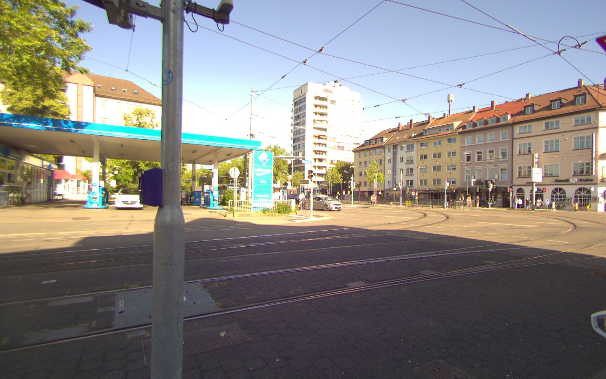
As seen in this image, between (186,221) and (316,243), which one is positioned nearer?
(316,243)

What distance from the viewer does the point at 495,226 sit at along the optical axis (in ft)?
45.4

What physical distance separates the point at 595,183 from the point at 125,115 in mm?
72282

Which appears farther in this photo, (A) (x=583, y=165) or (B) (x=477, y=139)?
(B) (x=477, y=139)

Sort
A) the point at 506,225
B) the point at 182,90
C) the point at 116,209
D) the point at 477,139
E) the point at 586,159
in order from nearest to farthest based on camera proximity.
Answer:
the point at 182,90, the point at 506,225, the point at 116,209, the point at 586,159, the point at 477,139

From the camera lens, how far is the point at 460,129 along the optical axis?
62.5 m

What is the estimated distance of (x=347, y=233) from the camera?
33.6ft

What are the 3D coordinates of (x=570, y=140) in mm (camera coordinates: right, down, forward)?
(40758, -7527, 47743)

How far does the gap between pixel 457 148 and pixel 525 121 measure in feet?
41.9

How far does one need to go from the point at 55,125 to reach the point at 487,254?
2205 centimetres

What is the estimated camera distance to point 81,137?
2133cm

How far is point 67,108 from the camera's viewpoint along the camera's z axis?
146 ft

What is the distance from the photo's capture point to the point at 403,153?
248ft

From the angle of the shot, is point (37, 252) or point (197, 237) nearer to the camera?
point (37, 252)

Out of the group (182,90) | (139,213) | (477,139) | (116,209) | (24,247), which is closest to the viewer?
(182,90)

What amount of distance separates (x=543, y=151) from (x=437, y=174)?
19.8 meters

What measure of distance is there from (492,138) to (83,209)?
62661mm

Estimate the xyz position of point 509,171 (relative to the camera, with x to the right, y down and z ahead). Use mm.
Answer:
(36168, -3543, 54946)

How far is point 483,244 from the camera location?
8.57 meters

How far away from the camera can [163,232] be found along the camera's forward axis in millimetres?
10498

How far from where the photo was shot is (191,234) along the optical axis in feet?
32.0

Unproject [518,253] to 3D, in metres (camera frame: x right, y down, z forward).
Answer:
(4.97, 1.39, 7.26)

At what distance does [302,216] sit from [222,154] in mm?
14566
